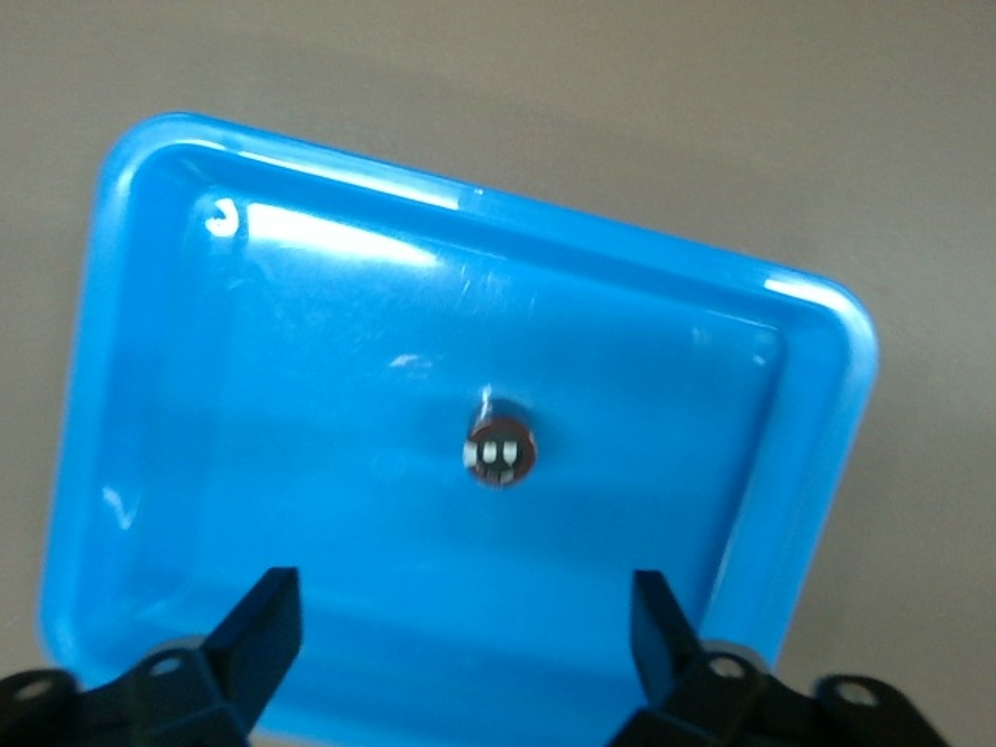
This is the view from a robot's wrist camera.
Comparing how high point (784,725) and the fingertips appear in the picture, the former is lower.
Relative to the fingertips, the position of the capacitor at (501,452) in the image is higher.
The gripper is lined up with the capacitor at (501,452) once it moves 1.0 centimeters right and 2.5 centimeters up.
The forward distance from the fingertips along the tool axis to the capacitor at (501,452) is 8.5 centimeters.
